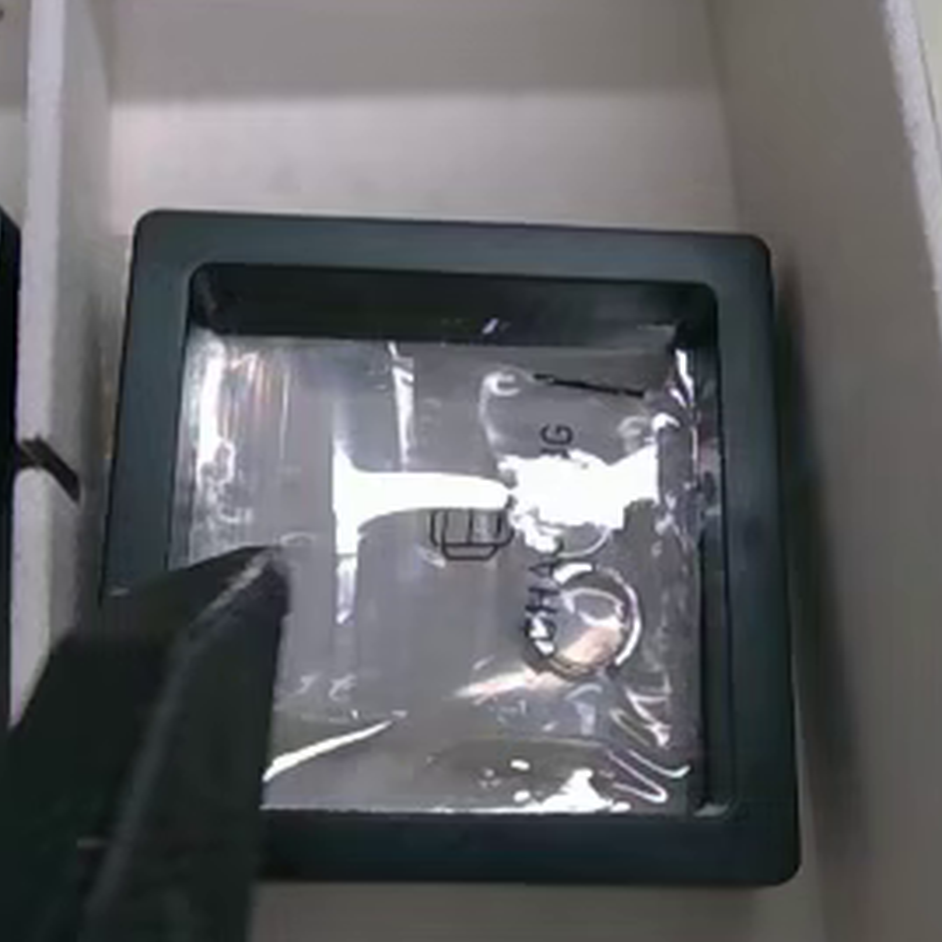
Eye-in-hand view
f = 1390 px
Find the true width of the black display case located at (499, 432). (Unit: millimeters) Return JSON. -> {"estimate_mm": 64}
